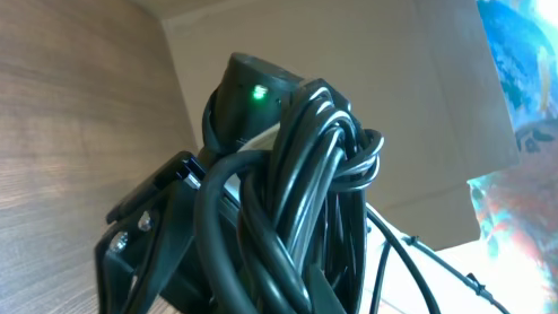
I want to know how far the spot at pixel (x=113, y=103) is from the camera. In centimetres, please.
62.4 centimetres
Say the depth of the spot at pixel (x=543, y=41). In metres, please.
1.994 metres
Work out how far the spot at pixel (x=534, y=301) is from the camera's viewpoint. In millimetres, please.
2196 millimetres
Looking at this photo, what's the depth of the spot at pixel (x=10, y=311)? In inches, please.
13.6 inches
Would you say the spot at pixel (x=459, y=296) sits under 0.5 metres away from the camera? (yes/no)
Yes
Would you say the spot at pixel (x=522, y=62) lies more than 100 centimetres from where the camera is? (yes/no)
Yes
